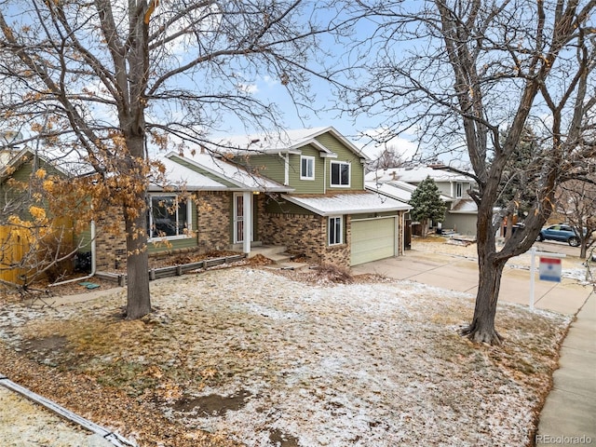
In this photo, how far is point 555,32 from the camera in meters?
6.07

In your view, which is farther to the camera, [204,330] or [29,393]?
[204,330]

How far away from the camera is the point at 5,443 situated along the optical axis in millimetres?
3895

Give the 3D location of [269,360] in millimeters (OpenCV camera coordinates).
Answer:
(-467, 2259, 6691)

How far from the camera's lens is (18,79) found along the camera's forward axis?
6.59 metres

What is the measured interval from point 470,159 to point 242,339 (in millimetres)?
5838

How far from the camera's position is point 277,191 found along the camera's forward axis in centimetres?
1627

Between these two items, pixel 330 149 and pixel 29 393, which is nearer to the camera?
pixel 29 393

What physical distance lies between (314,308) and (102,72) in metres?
6.69

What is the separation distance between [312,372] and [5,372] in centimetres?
442

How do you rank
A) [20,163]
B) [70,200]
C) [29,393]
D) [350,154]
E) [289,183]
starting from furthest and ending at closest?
[350,154]
[289,183]
[20,163]
[70,200]
[29,393]

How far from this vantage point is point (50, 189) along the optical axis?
6328mm

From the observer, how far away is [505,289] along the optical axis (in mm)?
14078

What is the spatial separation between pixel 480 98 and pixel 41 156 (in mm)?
7357

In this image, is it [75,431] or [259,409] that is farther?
[259,409]

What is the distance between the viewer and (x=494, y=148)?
7.92 metres

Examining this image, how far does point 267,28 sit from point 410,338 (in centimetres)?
653

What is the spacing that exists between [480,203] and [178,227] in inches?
396

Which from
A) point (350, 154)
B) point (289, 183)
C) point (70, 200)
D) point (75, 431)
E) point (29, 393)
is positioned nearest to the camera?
point (75, 431)

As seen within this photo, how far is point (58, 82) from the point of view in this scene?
6656 mm

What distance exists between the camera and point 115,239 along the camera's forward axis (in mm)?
12375

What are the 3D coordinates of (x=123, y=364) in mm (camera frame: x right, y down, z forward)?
(-2670, 2157, 6223)

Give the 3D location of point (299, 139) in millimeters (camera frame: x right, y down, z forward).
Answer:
(60, -3608, 17422)
